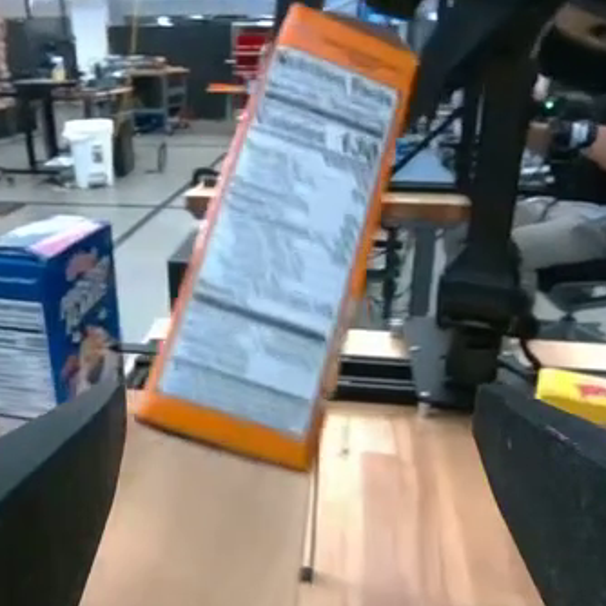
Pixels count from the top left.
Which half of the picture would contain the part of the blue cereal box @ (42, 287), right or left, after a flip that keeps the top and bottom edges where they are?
right

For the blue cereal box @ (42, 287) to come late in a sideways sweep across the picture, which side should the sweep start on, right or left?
right

